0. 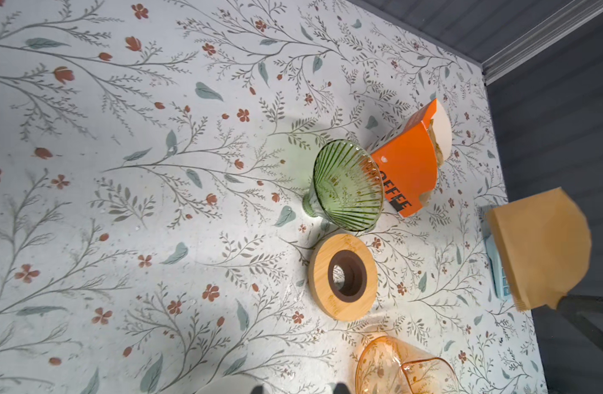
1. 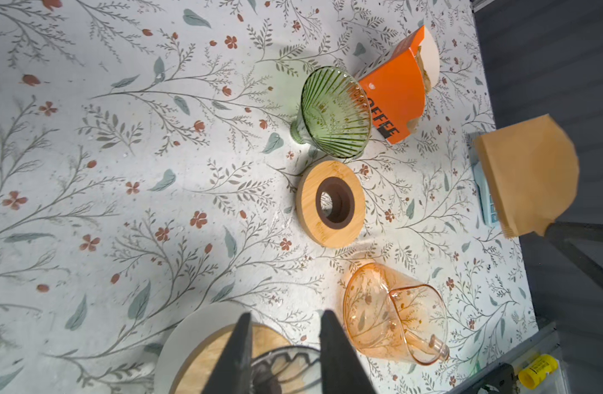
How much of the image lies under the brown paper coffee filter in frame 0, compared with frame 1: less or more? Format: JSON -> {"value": "less"}
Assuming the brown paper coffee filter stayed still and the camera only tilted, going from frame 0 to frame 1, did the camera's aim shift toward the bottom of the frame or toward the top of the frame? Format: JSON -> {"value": "toward the bottom of the frame"}
